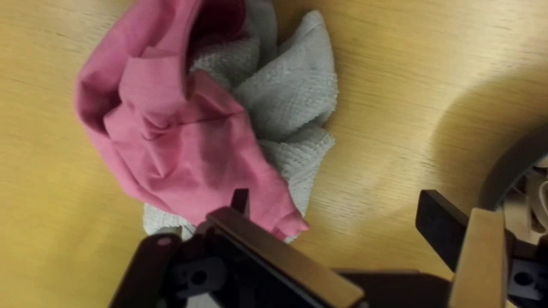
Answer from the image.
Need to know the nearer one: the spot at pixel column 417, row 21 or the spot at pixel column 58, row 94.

The spot at pixel column 417, row 21

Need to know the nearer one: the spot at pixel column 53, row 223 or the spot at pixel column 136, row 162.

The spot at pixel column 136, row 162

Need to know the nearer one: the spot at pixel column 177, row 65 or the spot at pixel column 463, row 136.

The spot at pixel column 177, row 65

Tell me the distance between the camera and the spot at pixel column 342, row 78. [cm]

25.2 centimetres

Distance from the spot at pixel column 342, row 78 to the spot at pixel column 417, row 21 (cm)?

6.5 centimetres

